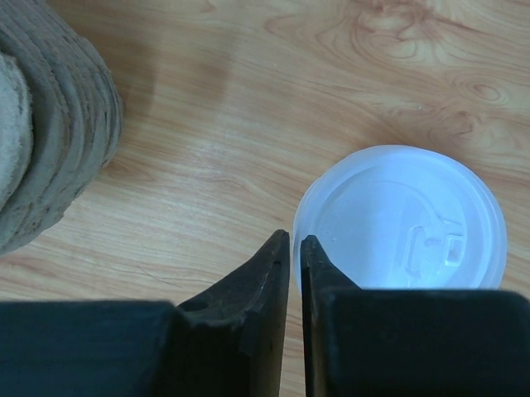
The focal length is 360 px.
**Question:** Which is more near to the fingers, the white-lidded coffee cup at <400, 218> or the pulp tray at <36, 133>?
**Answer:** the white-lidded coffee cup

